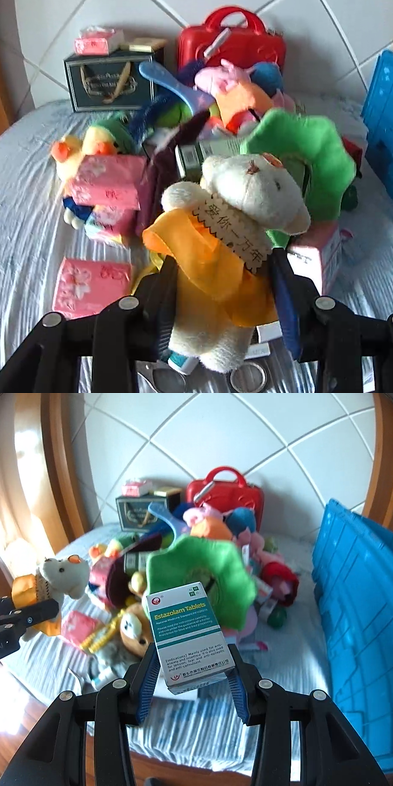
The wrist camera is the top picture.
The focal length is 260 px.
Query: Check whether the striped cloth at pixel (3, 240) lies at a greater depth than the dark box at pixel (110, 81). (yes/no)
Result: no
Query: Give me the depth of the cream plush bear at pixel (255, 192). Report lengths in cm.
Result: 10.9 centimetres
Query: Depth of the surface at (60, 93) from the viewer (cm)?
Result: 79.3 centimetres
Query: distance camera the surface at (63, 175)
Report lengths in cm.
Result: 48.4 centimetres
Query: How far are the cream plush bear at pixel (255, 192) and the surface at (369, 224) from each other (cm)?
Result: 48.3 centimetres
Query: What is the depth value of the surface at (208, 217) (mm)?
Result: 108 millimetres
